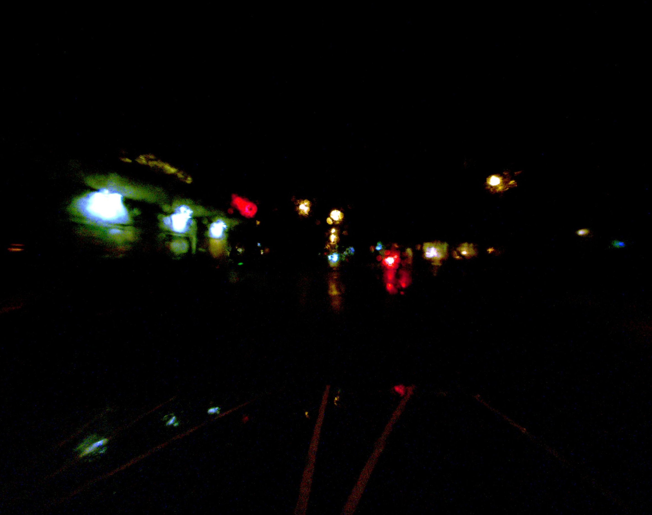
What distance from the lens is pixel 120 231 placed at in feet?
28.8

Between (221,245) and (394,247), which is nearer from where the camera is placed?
(221,245)

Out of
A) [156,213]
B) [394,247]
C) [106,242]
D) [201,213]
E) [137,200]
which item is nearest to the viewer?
[106,242]

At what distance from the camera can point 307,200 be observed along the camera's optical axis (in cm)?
4618

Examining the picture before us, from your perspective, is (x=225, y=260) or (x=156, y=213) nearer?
(x=156, y=213)

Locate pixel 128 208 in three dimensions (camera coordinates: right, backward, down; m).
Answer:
(-7.04, -9.18, -1.73)

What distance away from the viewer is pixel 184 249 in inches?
496

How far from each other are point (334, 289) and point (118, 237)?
830 centimetres

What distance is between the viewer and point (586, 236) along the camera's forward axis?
931 centimetres

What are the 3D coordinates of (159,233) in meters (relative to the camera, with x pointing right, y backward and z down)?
(-6.98, -10.77, -0.98)

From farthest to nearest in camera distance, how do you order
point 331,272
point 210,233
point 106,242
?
1. point 331,272
2. point 210,233
3. point 106,242

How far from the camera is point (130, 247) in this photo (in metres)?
9.22

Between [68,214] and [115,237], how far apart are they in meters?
1.58

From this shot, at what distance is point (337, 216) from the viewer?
49.4 m

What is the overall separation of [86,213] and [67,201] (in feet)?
1.83

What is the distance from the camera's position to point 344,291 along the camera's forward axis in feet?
36.5

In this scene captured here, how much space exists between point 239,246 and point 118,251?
46.3 metres

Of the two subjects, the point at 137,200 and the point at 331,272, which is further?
the point at 331,272

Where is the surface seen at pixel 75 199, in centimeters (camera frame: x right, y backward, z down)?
(-707, -727, -164)

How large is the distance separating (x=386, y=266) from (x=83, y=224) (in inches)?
891

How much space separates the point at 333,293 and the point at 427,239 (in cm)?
2493

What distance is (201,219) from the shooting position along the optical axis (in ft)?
44.3

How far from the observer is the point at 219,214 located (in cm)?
1262
